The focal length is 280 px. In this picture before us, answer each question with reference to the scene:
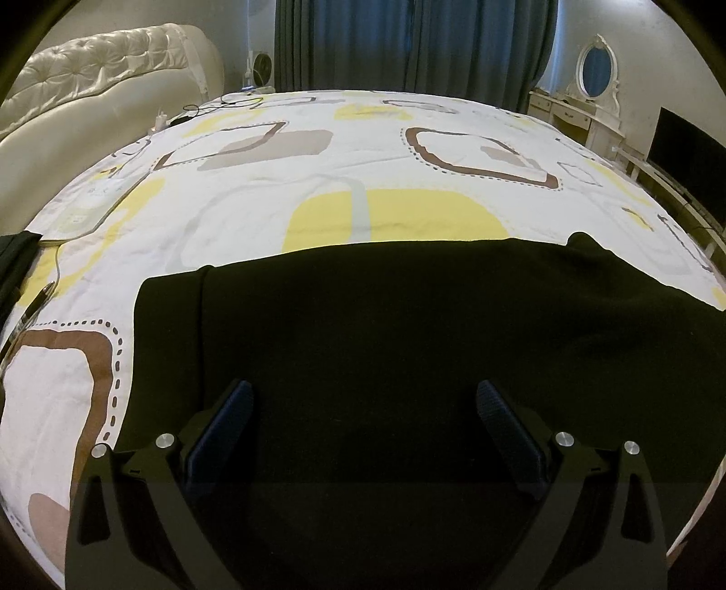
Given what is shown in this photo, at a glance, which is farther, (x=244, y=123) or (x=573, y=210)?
(x=244, y=123)

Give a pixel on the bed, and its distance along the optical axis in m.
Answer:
[317,150], 0.348 m

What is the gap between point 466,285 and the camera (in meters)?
0.139

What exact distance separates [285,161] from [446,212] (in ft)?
0.724

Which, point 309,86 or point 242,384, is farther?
point 309,86

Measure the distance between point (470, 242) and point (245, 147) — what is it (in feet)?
1.343

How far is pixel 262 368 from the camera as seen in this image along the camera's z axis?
11.1cm

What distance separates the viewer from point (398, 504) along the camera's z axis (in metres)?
0.078

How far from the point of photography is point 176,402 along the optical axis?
9.6 cm

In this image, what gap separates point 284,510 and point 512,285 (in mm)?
154

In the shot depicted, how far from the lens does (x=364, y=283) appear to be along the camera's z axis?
0.135m

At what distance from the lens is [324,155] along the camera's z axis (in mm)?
330

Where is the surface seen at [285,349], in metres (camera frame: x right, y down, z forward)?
(-0.035, 0.020, 0.116)

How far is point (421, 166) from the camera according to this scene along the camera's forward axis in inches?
12.40

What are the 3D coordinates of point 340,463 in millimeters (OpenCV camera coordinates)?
(-9, 58, 90)

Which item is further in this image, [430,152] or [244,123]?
[244,123]

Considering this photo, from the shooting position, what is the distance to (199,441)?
6.3cm

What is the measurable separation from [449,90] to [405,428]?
3143 mm

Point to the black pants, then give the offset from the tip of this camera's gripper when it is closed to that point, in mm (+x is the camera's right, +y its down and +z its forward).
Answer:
(409,318), offset (20, -28, -3)
